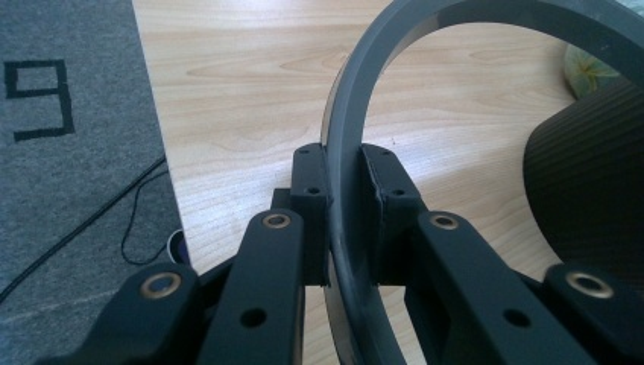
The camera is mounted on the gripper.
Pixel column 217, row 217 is 0.0 in above the table.
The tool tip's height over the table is 5.5 in.
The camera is 9.2 in above the table.
